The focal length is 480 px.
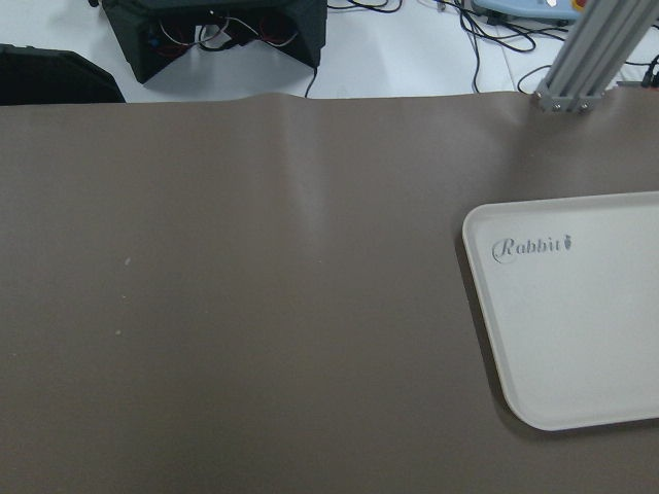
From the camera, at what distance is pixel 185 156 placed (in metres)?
0.530

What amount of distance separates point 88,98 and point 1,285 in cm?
25.0

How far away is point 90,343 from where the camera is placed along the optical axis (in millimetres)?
438

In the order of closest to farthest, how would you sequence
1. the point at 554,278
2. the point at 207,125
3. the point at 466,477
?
the point at 466,477 → the point at 554,278 → the point at 207,125

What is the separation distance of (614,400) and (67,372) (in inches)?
19.30

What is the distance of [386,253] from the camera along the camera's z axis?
486 mm

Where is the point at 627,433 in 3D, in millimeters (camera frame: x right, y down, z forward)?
(261, 162, 418)

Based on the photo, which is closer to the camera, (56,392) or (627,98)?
(56,392)

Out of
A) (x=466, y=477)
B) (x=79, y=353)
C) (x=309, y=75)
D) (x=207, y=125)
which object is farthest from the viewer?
(x=309, y=75)

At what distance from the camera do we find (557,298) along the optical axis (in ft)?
1.541

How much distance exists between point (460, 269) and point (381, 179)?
0.426ft

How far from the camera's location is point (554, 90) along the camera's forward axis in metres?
0.541

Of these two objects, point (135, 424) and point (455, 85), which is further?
point (455, 85)

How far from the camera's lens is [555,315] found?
46.2cm

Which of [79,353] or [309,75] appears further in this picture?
[309,75]

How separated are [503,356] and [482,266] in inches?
3.63

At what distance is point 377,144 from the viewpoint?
21.48 inches

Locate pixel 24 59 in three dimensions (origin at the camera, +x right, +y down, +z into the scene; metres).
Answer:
(-0.341, -0.213, 0.531)

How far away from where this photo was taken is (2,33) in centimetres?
74.3

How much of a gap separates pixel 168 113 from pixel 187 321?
10.02 inches

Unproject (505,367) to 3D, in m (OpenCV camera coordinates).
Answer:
(0.157, 0.107, 0.431)

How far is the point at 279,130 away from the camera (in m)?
0.547

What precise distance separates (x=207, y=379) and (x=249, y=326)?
0.059 metres
